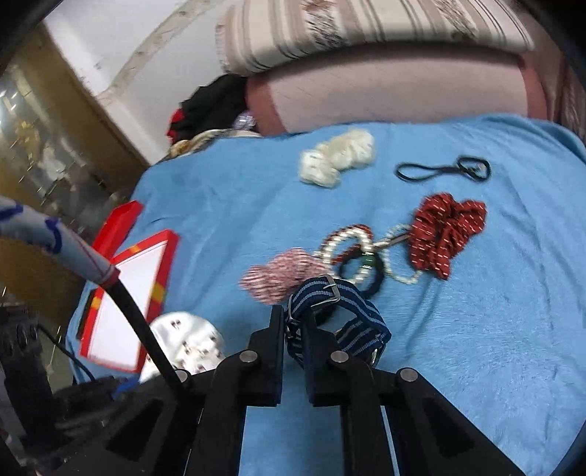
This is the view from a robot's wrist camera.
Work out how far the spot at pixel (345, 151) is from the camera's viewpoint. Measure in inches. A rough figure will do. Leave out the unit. 12
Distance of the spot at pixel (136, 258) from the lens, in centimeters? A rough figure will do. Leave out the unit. 42
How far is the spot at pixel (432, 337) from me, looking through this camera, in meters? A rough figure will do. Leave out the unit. 0.16
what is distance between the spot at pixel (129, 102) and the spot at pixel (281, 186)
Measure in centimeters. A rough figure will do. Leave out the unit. 115
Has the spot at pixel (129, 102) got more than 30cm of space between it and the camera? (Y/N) Y
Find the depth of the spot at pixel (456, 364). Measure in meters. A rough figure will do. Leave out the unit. 0.13
